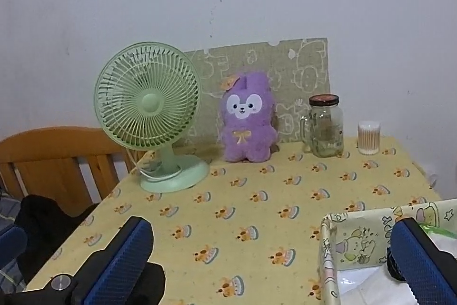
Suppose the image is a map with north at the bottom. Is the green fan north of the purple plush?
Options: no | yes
no

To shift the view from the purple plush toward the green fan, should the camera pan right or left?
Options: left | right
left

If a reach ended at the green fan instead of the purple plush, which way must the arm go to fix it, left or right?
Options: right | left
right

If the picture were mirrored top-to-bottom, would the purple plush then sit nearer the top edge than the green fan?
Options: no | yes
yes

